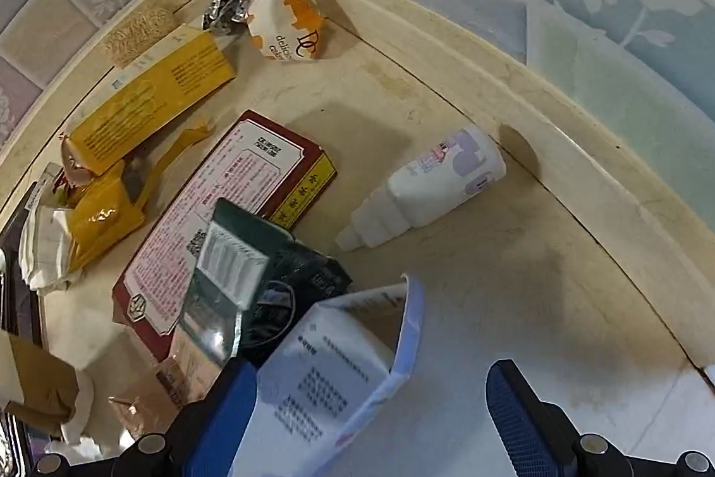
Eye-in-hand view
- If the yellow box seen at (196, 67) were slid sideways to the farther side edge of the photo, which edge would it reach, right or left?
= right
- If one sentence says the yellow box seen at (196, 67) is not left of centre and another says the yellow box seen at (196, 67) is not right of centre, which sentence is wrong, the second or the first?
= the first
